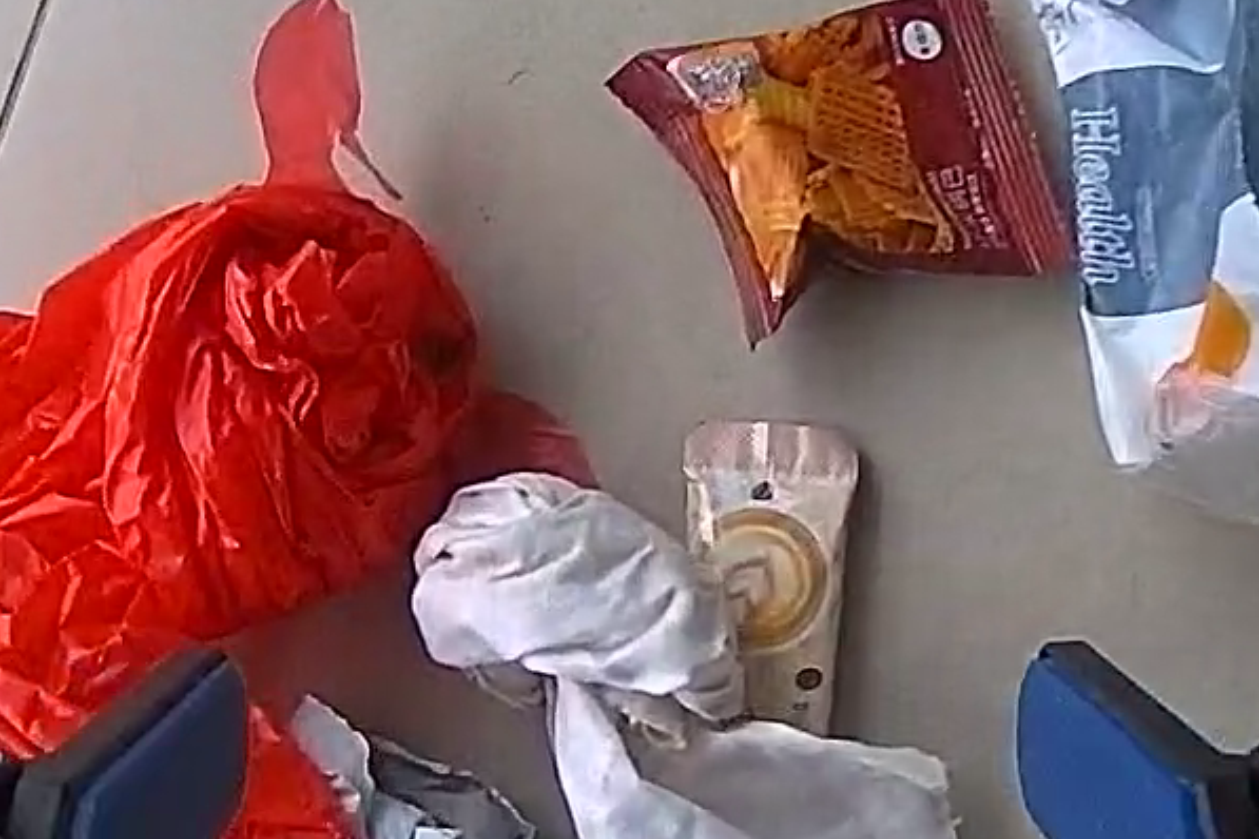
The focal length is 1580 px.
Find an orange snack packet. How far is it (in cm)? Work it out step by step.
Position in the image: (855, 159)
Edge pixels: (699, 197), (1031, 119)
Size in the image = √((1031 − 699)² + (197 − 119)²) = 341 px
Real size ≈ 5.9 cm
Distance = focal length × real size / size in the image = 1580 × 5.9 / 341 = 27.3 cm
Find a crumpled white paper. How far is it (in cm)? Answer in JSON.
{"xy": [718, 749], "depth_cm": 23.3}
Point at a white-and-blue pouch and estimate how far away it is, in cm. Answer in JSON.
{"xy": [1255, 201], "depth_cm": 23.2}
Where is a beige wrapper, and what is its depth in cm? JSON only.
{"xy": [775, 580], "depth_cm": 25.6}
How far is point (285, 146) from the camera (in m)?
0.254
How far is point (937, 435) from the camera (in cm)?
26.8
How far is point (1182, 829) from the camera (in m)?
0.099
